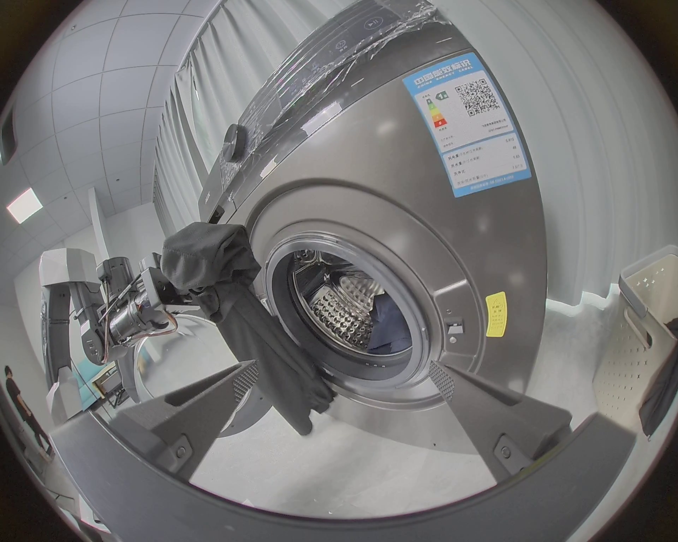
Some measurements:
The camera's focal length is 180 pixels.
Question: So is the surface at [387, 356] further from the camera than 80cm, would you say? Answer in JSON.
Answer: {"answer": false}

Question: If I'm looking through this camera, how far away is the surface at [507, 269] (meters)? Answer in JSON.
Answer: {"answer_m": 0.126}

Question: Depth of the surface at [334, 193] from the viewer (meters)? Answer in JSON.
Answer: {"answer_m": 0.193}

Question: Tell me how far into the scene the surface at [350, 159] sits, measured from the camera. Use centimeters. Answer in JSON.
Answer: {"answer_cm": 16.0}

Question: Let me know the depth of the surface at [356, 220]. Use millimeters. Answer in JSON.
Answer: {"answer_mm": 196}

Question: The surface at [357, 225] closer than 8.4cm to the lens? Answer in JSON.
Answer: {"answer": false}

